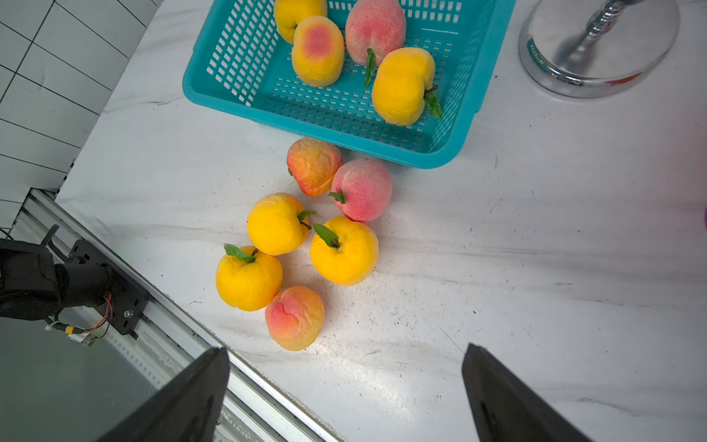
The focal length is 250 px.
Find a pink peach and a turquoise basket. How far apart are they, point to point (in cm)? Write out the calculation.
Pink peach: pixel (295, 309), depth: about 27.3 cm
Turquoise basket: pixel (241, 80), depth: about 38.2 cm
Offset across the image: about 31.1 cm
Depth offset = 38.2 - 27.3 = 10.9 cm
Straight-line distance = sqrt(offset across the image^2 + depth offset^2) = sqrt(31.1^2 + 10.9^2) = 33.0 cm
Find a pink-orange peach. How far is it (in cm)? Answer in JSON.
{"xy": [315, 160], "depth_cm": 30.5}
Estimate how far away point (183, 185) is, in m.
0.43
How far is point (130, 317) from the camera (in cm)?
38.9
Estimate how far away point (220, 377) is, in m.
0.09
